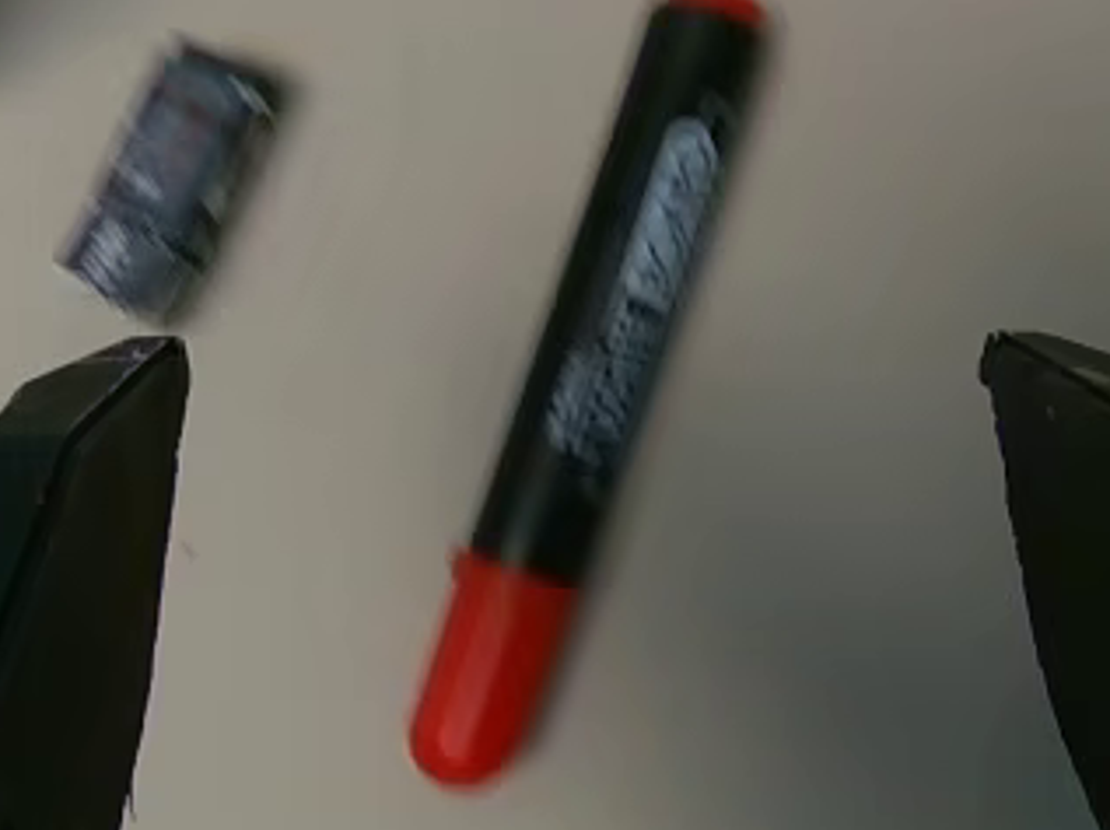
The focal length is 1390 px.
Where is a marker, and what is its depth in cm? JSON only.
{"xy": [586, 383], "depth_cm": 20.2}
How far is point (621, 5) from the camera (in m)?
0.221
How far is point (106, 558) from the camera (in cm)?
9.8
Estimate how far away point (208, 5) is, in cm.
23.1
